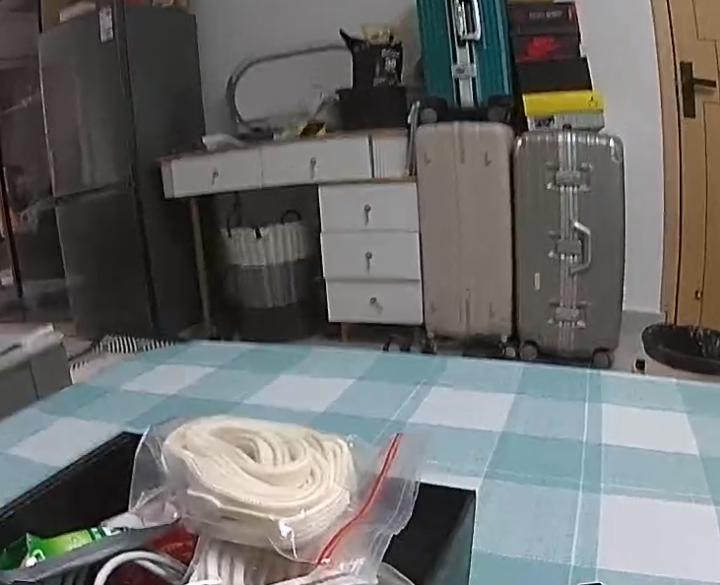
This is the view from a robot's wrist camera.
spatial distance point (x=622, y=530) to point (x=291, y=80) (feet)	7.6
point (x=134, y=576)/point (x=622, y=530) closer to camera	point (x=134, y=576)
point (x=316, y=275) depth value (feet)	7.4
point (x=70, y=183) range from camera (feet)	7.8
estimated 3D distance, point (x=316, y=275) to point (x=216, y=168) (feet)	1.8
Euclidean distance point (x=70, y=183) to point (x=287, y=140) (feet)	3.4
